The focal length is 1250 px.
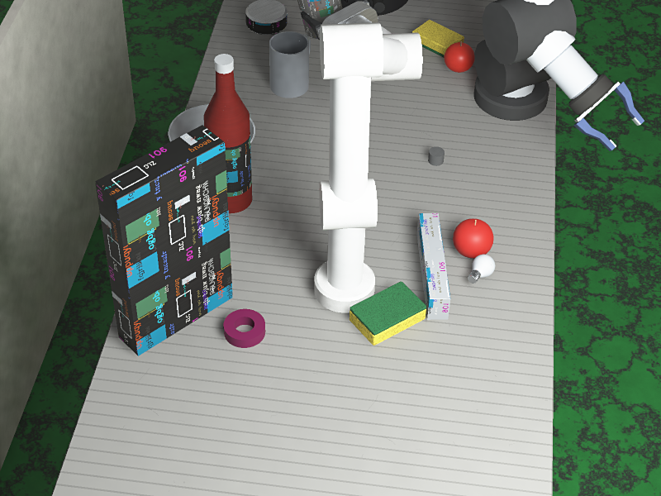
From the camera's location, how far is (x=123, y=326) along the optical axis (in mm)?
1926

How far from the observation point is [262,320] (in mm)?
1972

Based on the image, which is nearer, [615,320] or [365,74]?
[365,74]

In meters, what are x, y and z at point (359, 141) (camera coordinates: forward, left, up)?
(1.807, -0.042, 0.154)

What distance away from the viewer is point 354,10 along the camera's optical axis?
2.11m

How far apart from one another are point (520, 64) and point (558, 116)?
3.843ft

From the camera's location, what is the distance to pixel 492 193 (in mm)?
2222

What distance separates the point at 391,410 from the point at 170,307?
0.37 meters

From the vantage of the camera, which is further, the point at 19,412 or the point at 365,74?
the point at 19,412

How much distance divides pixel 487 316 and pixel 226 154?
19.94 inches

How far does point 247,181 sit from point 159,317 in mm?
334

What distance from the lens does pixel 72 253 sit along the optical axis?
291.6 centimetres

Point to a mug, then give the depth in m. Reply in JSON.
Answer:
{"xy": [289, 64], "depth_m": 2.348}

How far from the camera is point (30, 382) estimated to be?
2711 mm

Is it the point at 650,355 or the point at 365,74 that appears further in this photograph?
the point at 650,355

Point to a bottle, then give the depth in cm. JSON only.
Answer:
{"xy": [233, 132], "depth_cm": 204.7}

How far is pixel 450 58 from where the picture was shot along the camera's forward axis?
243.9cm

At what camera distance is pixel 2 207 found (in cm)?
241.5

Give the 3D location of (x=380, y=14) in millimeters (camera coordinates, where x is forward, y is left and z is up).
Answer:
(2606, -104, 487)
